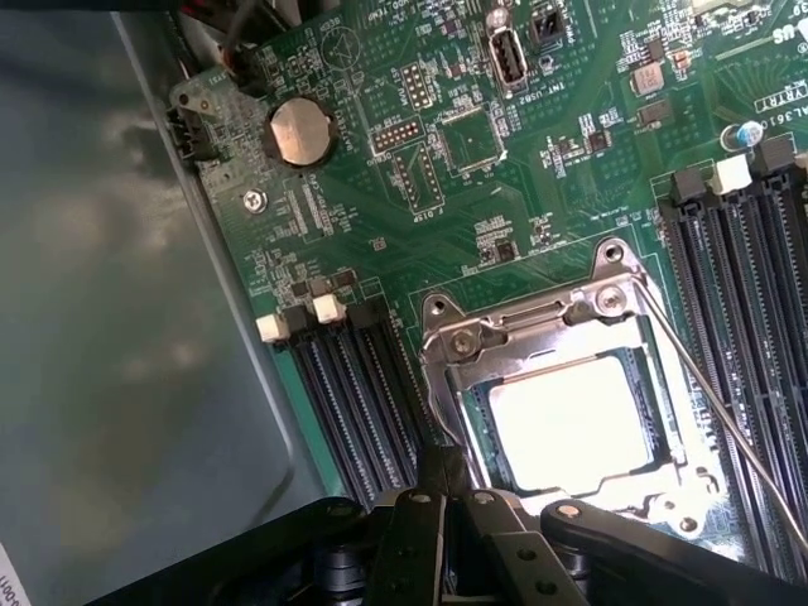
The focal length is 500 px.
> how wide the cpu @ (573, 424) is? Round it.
0.04m.
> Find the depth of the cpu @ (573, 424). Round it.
0.16m.
